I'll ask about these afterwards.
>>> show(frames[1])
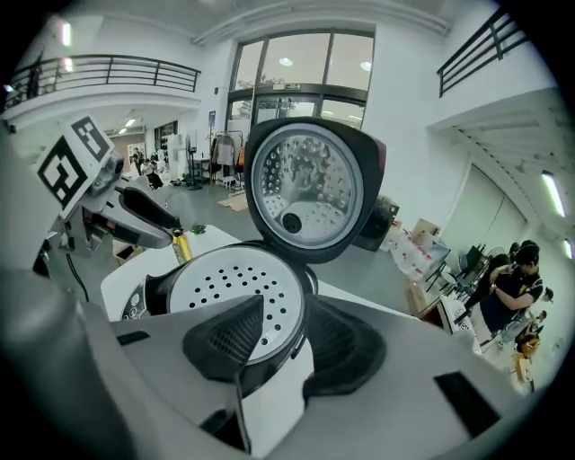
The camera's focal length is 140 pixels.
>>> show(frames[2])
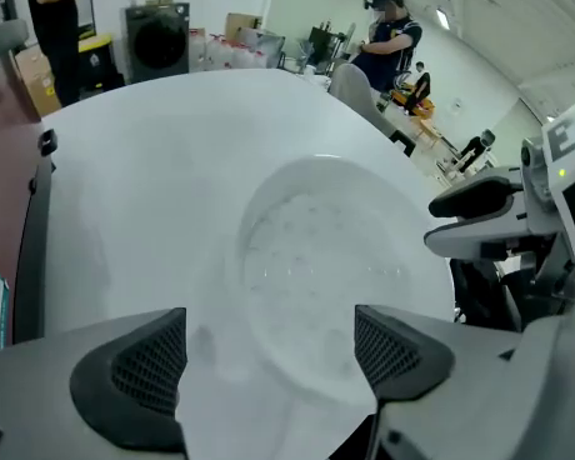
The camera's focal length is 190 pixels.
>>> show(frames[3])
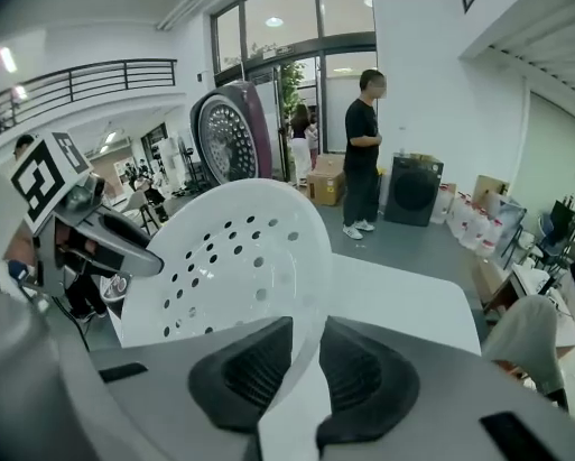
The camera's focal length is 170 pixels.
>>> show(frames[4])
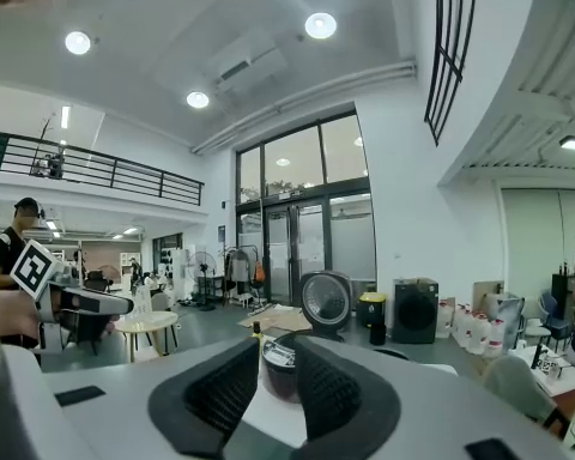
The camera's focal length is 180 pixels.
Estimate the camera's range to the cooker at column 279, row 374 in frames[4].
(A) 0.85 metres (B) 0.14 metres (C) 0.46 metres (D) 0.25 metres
(C) 0.46 metres

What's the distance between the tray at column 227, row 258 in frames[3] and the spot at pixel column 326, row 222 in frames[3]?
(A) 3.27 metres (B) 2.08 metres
(B) 2.08 metres

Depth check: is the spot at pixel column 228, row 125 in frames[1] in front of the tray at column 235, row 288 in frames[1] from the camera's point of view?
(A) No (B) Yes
(A) No

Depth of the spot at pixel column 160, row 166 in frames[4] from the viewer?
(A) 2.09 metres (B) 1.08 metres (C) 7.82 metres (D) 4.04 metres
(D) 4.04 metres

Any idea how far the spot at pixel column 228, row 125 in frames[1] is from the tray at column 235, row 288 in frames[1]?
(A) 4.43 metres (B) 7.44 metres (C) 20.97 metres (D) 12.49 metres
(A) 4.43 metres

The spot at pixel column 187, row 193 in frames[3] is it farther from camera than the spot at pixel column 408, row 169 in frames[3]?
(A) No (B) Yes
(B) Yes

